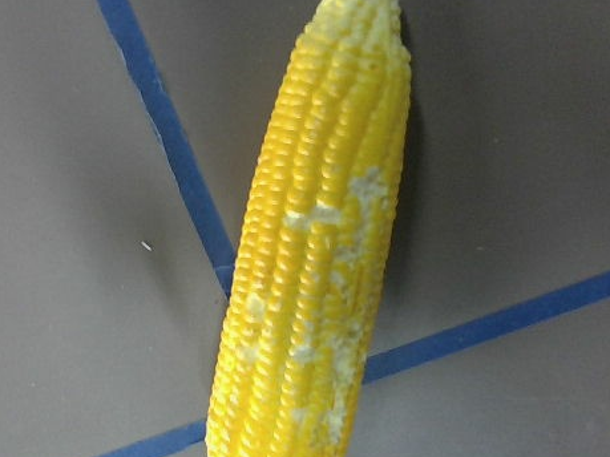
the point at (318, 416) z-depth ... 19.6 cm
estimated depth of the point at (8, 28) ... 21.6 cm
the point at (198, 129)–the corn located at (312, 262) distance ... 7.2 cm
